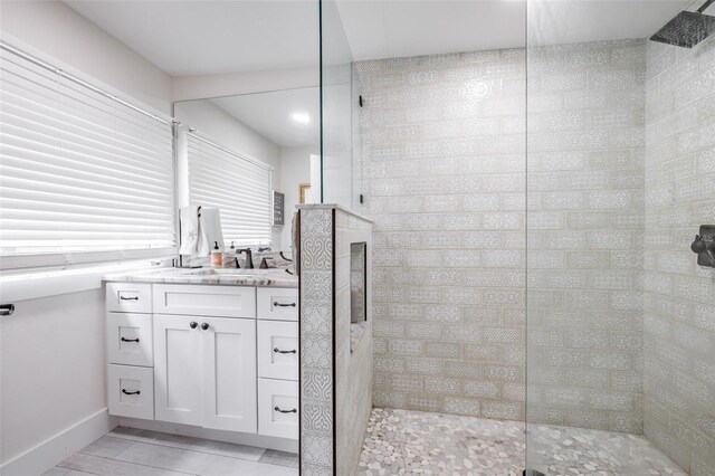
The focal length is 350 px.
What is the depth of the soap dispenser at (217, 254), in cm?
233.0
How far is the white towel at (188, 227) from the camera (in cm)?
238.5
